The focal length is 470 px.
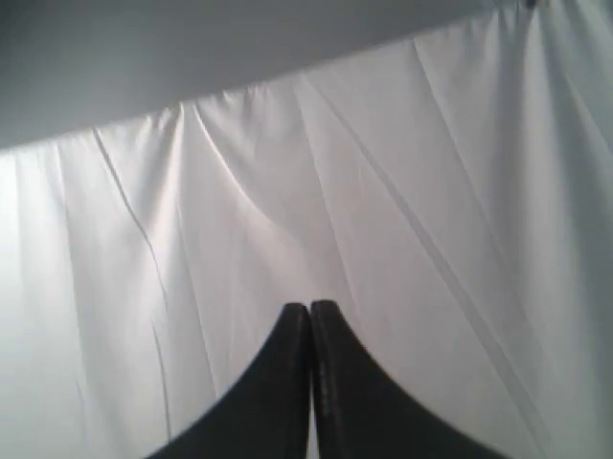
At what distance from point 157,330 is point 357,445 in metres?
0.878

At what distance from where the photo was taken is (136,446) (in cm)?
82.9

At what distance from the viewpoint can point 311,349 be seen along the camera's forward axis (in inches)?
3.86

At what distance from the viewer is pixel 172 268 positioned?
35.17 inches

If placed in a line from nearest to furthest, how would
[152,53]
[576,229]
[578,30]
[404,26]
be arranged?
[576,229]
[578,30]
[404,26]
[152,53]

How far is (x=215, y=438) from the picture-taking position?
6.4 cm

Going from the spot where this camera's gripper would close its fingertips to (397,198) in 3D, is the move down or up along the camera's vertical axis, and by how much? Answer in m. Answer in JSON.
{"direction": "up", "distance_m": 0.053}

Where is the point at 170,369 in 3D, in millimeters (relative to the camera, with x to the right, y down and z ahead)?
(-242, 287, 849)

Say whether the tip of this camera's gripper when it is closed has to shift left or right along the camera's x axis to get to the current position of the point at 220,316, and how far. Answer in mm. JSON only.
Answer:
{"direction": "left", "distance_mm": 153}

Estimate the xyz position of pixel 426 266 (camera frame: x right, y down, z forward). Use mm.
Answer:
(206, 97, 804)

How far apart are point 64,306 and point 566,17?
3.537 ft

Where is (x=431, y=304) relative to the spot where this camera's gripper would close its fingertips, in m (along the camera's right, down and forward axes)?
(0.208, 0.125, 0.667)

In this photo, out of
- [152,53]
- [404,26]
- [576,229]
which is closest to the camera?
[576,229]

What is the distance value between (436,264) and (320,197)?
23.6 centimetres

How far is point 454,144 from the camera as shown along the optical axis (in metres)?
0.848

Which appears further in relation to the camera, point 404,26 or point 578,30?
point 404,26

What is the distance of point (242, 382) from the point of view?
3.20 inches

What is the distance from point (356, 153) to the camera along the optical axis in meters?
0.880

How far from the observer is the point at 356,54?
3.028 feet

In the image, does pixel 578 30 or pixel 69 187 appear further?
pixel 69 187

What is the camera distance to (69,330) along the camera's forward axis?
0.914 meters

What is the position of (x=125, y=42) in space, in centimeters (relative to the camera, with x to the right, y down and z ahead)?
(-41.4, -38.5, 109.8)

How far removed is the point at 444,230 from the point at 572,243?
194mm

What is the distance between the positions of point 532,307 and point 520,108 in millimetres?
345

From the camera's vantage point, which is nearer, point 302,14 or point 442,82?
point 442,82

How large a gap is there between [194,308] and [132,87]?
52.5 centimetres

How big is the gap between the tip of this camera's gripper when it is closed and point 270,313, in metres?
0.726
